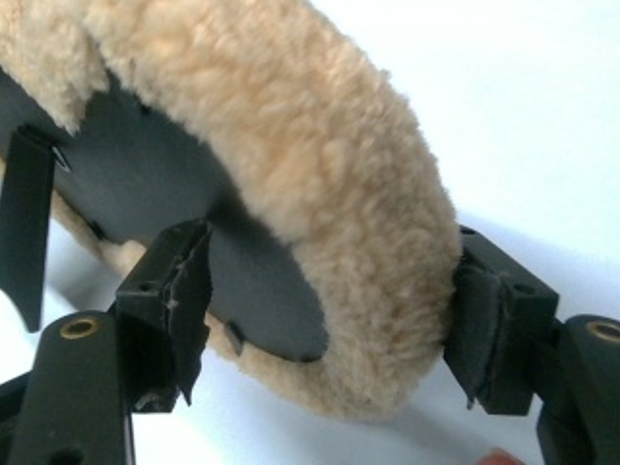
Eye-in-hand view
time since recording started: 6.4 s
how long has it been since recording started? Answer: it's been 6.4 s since recording started.
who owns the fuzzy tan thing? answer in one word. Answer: unknown
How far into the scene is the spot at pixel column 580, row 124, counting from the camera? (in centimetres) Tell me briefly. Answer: Looking through the camera, the spot at pixel column 580, row 124 is about 18.9 cm away.
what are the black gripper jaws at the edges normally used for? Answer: they're used for grabbing and holding things.
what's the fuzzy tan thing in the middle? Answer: it's a fluffy, fleece-like piece with a curved edge and a flat black part on one side.
